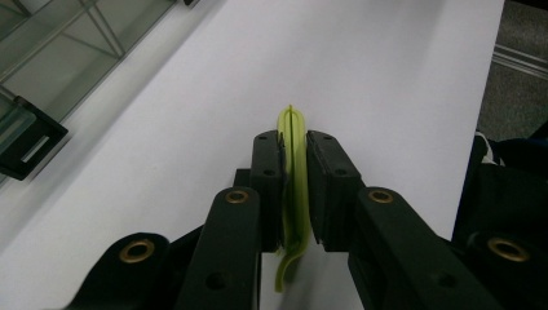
Is the spot at (51, 85) more than 9 inches from where the picture was taken? (Y/N)
Answer: N
Find the distance between the spot at (259, 221) and the spot at (275, 45).
Answer: 4.4 inches
Find the depth of the spot at (259, 221).
Answer: 2.6 inches
What's the depth of the spot at (275, 45) in this frame?
Answer: 5.9 inches
Is the spot at (255, 101) more than 10 inches from where the picture was taken? (Y/N)
Answer: N
